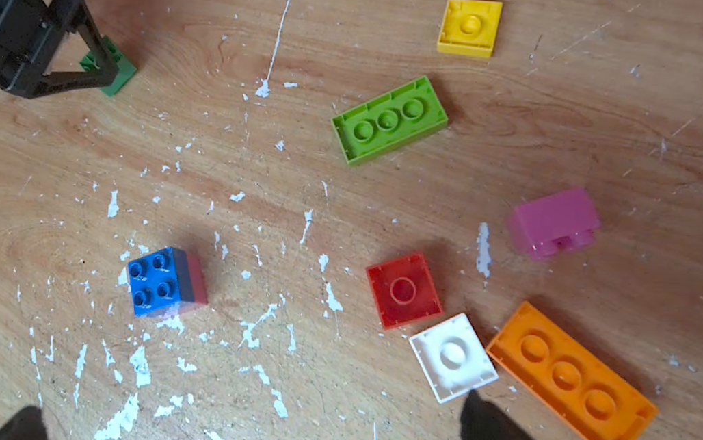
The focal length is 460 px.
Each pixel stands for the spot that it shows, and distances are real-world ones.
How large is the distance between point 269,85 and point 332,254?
12.4 cm

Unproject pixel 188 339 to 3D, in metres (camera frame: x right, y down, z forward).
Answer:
(-0.108, 0.072, 0.295)

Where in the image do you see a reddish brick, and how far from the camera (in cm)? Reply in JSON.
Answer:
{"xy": [198, 280], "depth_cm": 29.0}

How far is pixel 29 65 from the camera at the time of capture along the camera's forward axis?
0.25m

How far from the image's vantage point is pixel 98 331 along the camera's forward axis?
0.30 m

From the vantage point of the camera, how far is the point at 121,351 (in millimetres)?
299

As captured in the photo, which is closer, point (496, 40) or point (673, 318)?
point (673, 318)

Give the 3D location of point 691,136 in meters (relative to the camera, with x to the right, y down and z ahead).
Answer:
(0.174, -0.044, 0.282)

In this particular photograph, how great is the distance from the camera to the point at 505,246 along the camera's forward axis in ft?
0.93

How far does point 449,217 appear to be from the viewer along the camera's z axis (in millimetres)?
290

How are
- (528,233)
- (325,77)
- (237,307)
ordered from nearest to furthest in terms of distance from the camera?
1. (528,233)
2. (237,307)
3. (325,77)

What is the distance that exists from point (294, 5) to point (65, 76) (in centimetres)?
17.7

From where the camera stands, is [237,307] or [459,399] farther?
[237,307]

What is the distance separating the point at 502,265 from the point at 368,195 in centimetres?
8.2

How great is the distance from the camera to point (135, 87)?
0.34 meters

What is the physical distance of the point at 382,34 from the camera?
0.32 metres

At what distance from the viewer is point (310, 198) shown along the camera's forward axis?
30.3 centimetres

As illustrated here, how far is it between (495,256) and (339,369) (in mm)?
107
